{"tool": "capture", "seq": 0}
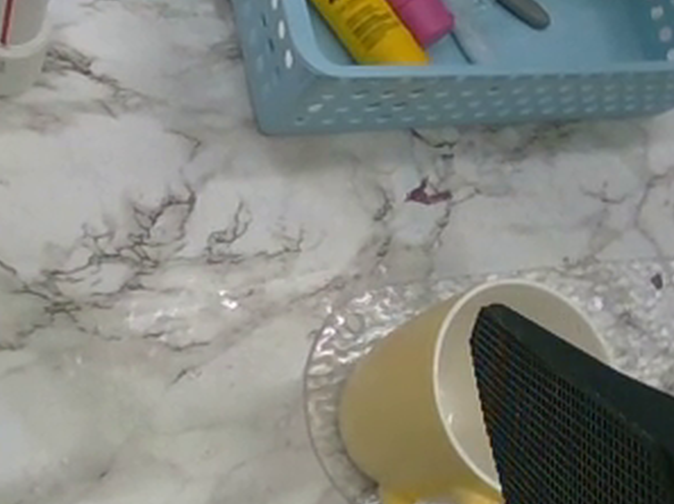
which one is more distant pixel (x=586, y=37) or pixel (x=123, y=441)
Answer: pixel (x=586, y=37)
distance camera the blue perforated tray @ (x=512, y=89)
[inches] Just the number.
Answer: 17.2
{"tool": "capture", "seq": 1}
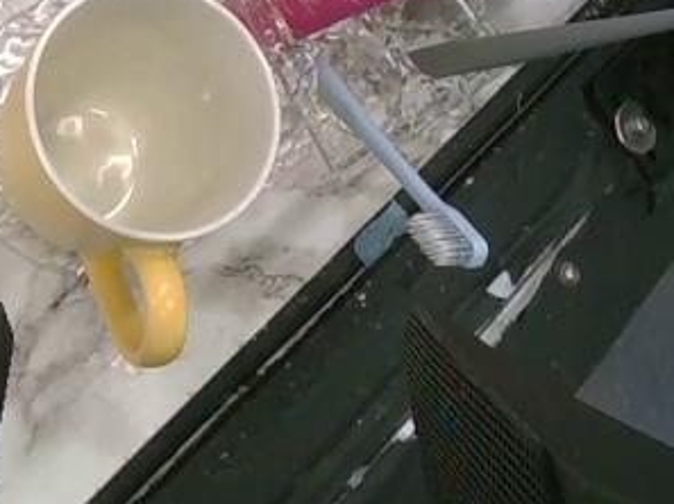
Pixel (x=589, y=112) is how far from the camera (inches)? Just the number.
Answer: 19.9
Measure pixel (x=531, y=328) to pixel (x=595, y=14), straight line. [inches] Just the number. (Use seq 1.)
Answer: 7.4
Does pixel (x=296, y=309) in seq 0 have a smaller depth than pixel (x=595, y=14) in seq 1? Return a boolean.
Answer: true
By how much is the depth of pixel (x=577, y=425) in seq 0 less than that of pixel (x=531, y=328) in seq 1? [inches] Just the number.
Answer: 14.0
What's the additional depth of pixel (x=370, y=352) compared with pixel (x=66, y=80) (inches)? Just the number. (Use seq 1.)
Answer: 4.1
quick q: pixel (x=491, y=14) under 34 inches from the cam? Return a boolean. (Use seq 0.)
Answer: true
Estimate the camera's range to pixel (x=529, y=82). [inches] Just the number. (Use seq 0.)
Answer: 16.9
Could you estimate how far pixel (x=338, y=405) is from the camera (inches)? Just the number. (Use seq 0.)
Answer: 15.8
